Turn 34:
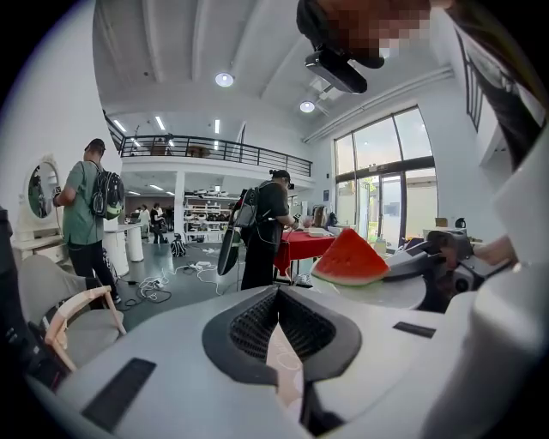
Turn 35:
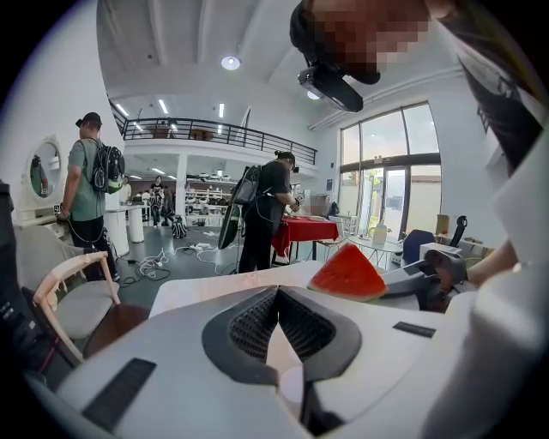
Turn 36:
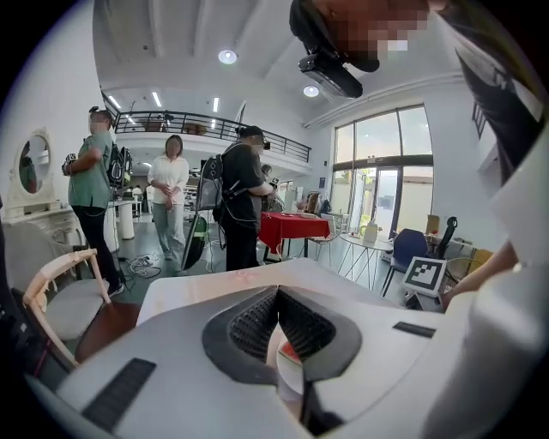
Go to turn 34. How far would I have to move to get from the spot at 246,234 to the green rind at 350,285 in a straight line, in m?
roughly 1.09m
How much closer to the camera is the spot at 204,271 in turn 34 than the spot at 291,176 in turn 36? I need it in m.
4.18m
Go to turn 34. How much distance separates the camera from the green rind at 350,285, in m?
roughly 0.13m
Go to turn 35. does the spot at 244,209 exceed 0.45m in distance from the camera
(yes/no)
yes
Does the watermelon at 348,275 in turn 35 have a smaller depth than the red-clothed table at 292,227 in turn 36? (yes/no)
yes
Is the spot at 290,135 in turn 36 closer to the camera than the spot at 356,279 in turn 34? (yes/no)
no
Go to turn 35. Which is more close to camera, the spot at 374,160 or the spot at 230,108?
the spot at 374,160
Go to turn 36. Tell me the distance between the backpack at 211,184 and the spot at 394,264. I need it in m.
roughly 1.95m
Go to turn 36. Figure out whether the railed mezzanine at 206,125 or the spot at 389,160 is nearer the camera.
the spot at 389,160
